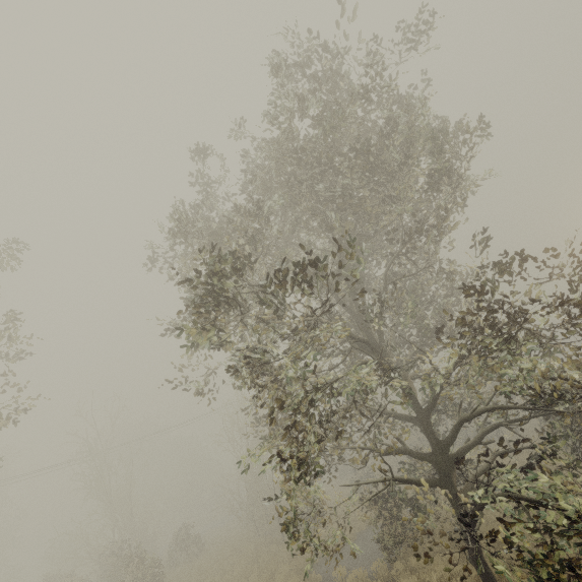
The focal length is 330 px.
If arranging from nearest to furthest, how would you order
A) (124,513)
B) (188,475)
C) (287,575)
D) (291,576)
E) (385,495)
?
1. (385,495)
2. (291,576)
3. (287,575)
4. (124,513)
5. (188,475)

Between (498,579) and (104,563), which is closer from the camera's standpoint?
(498,579)

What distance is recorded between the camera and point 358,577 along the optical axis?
11.4 meters

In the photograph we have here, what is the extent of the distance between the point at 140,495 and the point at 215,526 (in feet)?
48.1

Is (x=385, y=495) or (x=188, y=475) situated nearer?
(x=385, y=495)

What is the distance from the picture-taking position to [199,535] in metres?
26.9

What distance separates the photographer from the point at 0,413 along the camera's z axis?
9.89 m

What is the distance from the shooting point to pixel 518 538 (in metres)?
5.11

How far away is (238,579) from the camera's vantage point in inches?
624

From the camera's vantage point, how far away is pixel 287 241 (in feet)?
39.2

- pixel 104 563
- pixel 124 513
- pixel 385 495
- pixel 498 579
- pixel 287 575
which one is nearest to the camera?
pixel 498 579

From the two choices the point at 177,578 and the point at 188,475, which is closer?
the point at 177,578

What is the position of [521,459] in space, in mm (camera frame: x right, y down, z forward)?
(13118, 9577, 17936)

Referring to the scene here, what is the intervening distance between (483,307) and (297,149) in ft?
18.4

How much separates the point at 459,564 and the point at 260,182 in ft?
46.9

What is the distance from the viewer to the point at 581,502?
16.1ft

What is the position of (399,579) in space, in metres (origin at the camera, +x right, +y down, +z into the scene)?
(3.63, 9.63, 10.44)

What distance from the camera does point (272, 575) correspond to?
15632 millimetres

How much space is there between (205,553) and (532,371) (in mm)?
29651

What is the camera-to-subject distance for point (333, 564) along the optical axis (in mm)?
14727
